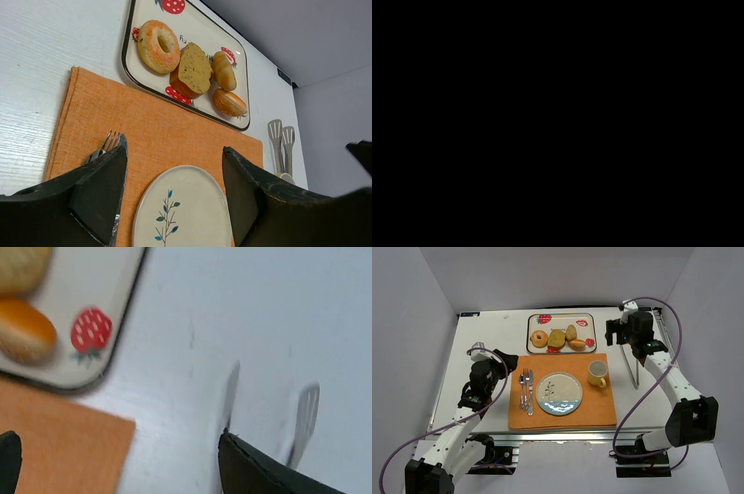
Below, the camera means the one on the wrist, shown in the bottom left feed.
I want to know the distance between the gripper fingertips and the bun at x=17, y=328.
approx. 233 mm

